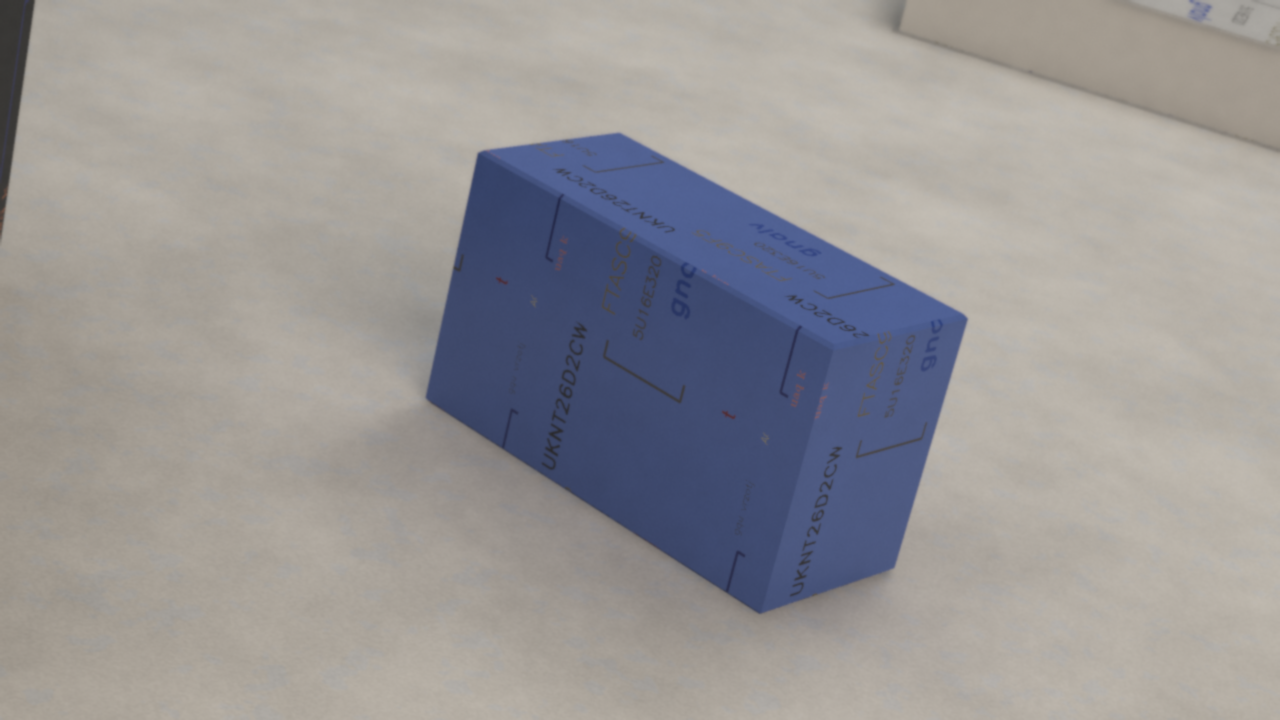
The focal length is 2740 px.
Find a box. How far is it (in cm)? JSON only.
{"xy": [692, 365], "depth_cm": 50.2}
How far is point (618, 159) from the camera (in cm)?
54.4
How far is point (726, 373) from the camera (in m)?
0.497
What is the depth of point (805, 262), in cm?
51.4
